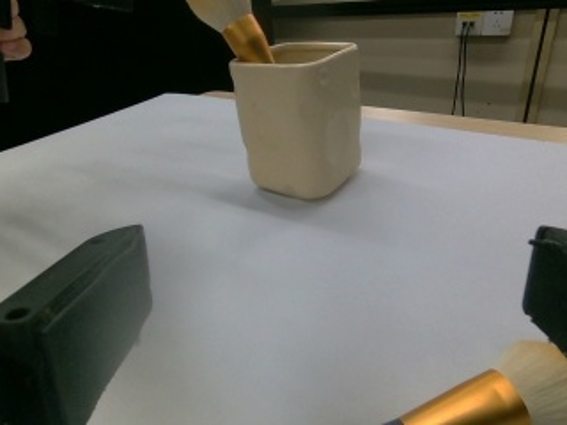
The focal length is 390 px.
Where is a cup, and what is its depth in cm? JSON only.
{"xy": [296, 92], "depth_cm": 26.2}
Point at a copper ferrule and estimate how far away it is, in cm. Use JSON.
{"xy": [241, 32], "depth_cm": 28.4}
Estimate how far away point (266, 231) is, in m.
0.29
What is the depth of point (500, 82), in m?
1.34
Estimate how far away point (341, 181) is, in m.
0.32
